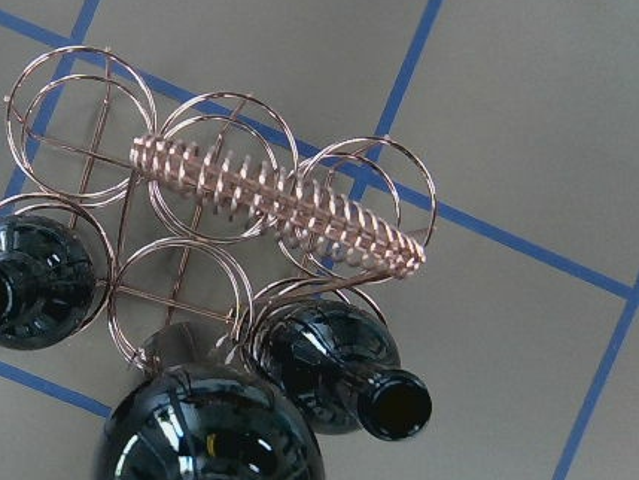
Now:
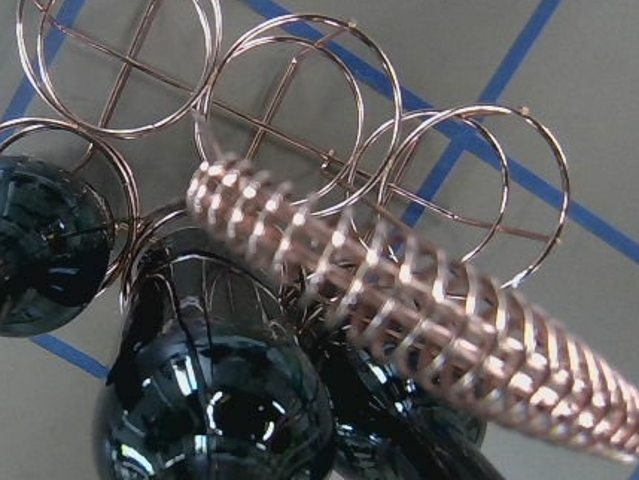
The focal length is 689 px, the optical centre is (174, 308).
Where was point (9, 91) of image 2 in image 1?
[1, 189]
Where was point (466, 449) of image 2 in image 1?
[367, 362]
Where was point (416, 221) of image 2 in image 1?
hidden
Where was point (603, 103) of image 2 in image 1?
[468, 133]
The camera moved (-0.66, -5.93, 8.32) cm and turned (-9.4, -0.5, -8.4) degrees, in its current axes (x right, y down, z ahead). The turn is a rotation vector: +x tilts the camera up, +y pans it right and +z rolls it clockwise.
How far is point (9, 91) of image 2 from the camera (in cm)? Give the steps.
Same point in image 1: (1, 189)
Lens distortion: small
Without the rotation = (1, 189) rotated by (9.4, 0.5, 8.4) degrees = (28, 44)
Parallax in y = 44 − 91 = -47 px
Pixels from centre = 44 − 308 = -264 px
Depth = (focal length × move down − pixels from centre × move ahead) / parallax = (689 × (-5.93) − (-264) × 8.32) / (-47) = (-4085.77 − (-2196.48)) / (-47) = -1889.29 / (-47) = 40.2 cm
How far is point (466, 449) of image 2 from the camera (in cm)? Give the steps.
Same point in image 1: (367, 362)
Lens distortion: small
Without the rotation = (367, 362) rotated by (9.4, 0.5, 8.4) degrees = (371, 277)
Parallax in y = 277 − 449 = -172 px
Pixels from centre = 277 − 308 = -31 px
Depth = (focal length × move down − pixels from centre × move ahead) / parallax = (689 × (-5.93) − (-31) × 8.32) / (-172) = (-4085.77 − (-257.92)) / (-172) = -3827.85 / (-172) = 22.3 cm
